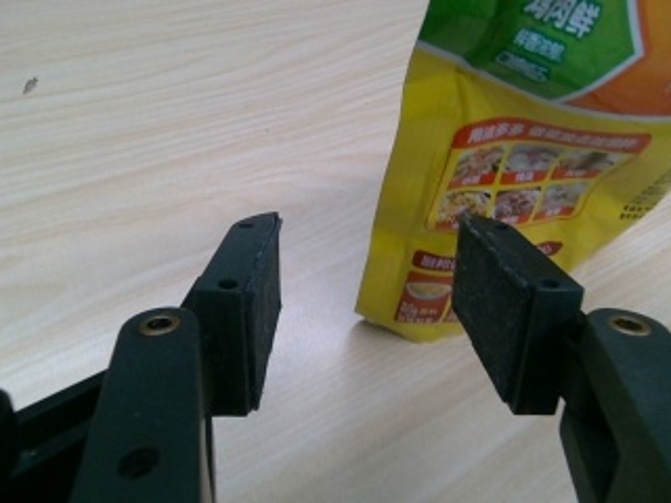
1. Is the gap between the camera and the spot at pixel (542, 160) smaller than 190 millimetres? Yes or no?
yes
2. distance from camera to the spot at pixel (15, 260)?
18.3 centimetres
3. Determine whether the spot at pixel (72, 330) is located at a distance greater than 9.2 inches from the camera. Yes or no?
no
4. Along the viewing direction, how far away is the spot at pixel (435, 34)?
8.8 centimetres
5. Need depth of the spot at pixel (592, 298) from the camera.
19.8 centimetres
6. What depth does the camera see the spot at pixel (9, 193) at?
20.4 centimetres
